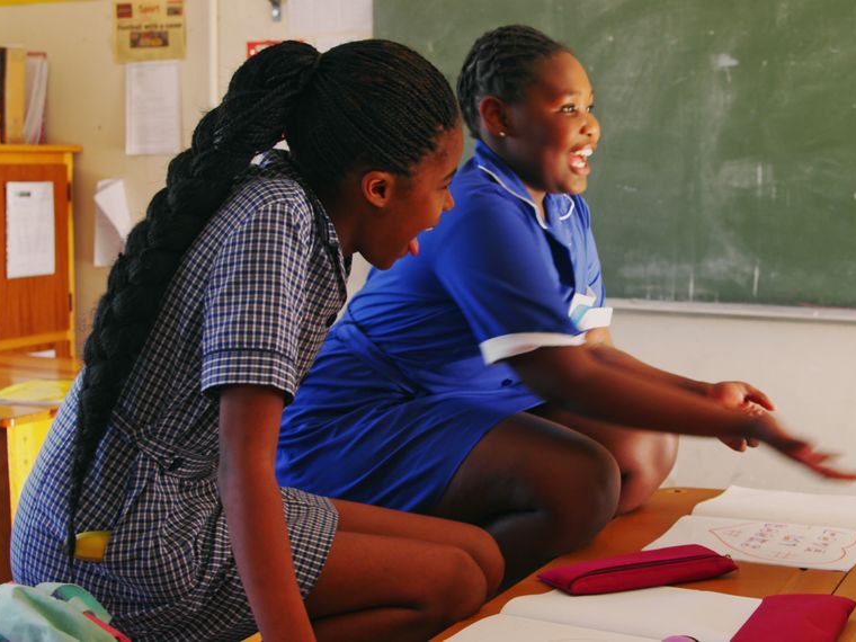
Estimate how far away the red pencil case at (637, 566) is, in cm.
151.7
